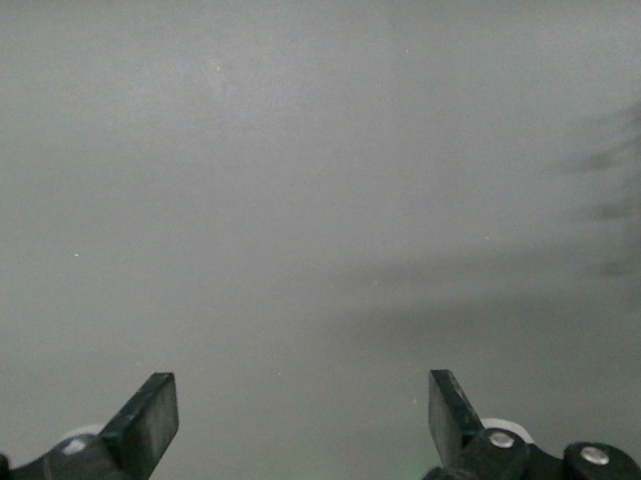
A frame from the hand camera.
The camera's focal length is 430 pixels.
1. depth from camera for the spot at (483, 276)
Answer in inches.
22.4 inches.
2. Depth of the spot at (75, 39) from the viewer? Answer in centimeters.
51.9 centimeters.
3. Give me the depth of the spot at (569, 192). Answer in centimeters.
54.7 centimeters.
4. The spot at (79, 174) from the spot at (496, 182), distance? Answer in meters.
0.530 meters.
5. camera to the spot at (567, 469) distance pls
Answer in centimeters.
9.6 centimeters.
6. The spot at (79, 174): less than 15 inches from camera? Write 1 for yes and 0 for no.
0
